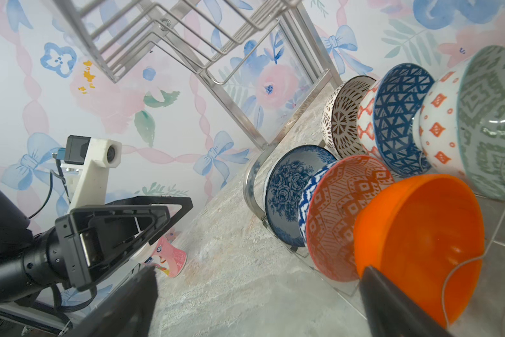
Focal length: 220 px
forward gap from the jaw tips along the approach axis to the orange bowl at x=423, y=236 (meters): 0.07
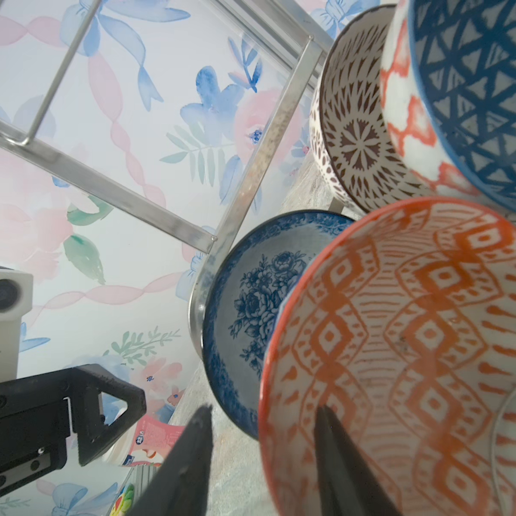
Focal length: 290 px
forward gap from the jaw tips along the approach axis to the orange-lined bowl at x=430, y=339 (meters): 0.04
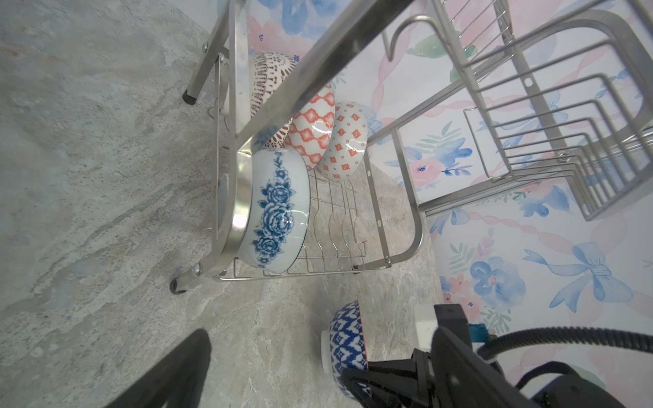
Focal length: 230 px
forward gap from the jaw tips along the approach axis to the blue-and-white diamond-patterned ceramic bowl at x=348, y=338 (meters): 0.12
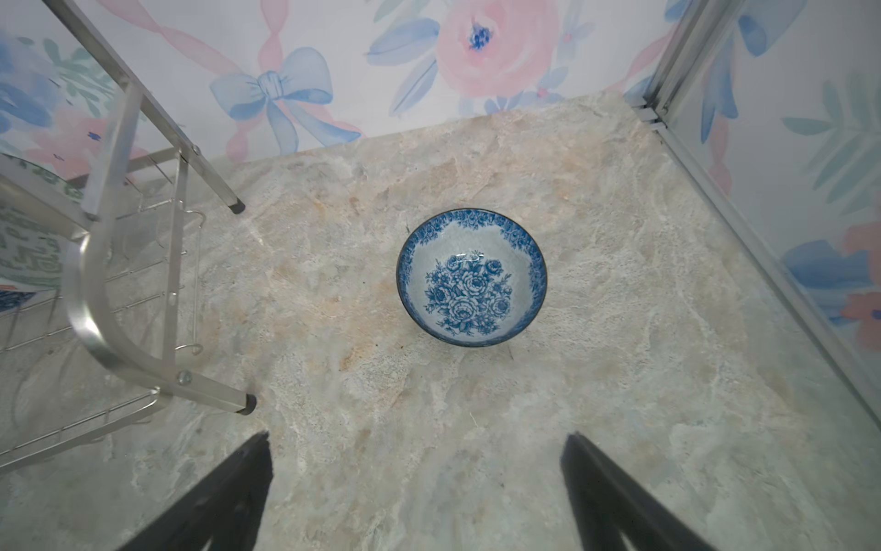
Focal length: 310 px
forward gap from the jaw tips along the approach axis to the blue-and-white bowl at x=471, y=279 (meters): 0.20
